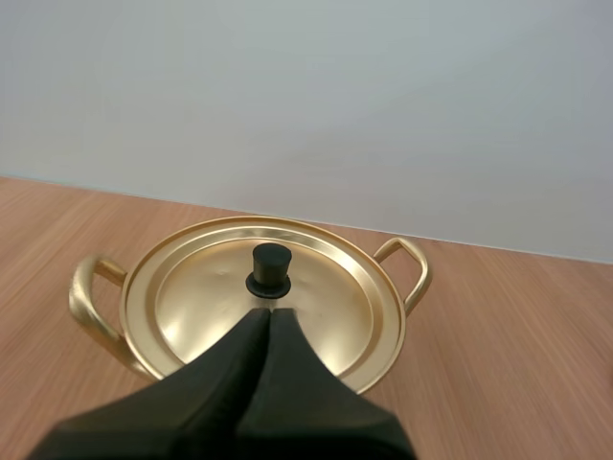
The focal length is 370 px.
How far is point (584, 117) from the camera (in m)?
0.382
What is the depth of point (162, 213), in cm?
40.1
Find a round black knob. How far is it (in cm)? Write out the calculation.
Pixel: (269, 280)
Opposite edges: (267, 298), (270, 243)
Size in the image = sqrt((270 - 267)^2 + (298 - 243)^2) = 55 px
Real size: about 3.3 cm
Distance = focal length * real size / size in the image = 370 * 3.3 / 55 = 22.2 cm
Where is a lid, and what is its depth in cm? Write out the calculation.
Pixel: (188, 291)
Opposite edges: (124, 291), (403, 310)
Size in the image = sqrt((403 - 124)^2 + (310 - 291)^2) = 280 px
Real size: about 15.9 cm
Distance = focal length * real size / size in the image = 370 * 15.9 / 280 = 21.0 cm
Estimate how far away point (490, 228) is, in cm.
45.2
